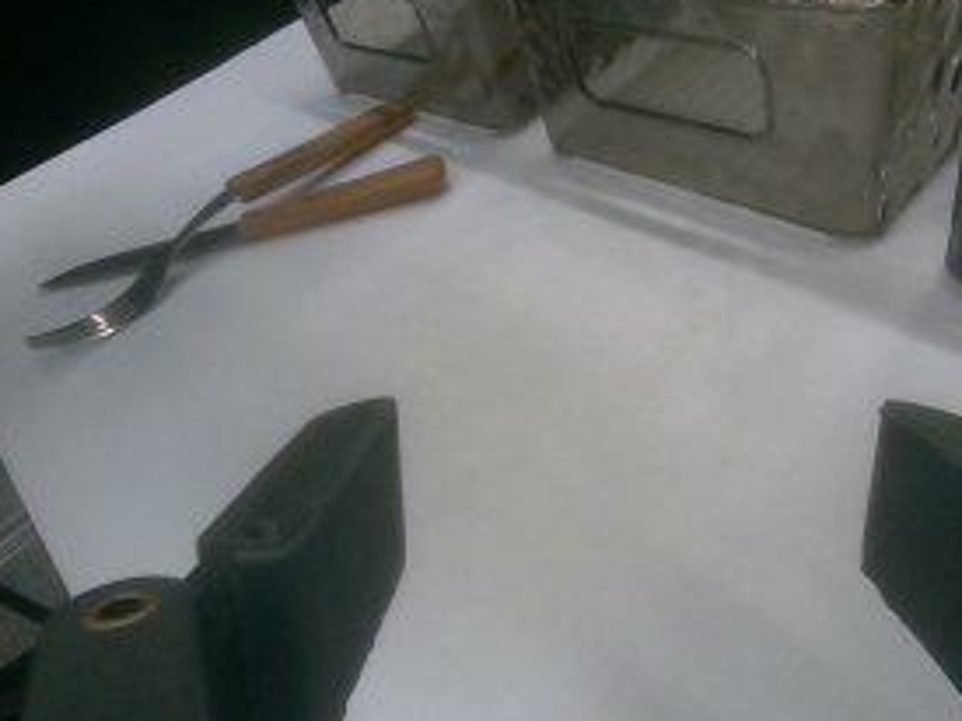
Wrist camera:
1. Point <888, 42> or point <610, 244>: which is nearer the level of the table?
Point <610, 244>
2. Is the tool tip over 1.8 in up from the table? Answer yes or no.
Yes
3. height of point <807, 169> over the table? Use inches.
About 1.0 in
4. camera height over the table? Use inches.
About 6.7 in
